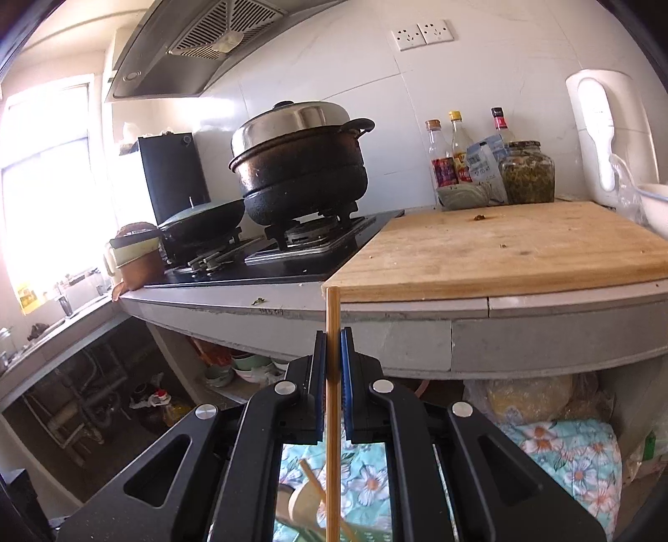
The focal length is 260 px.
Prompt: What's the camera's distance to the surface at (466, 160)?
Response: Estimated at 487 mm.

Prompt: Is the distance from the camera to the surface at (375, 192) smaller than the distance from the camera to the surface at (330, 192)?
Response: no

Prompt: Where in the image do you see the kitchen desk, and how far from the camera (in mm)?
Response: (418, 338), 212 mm

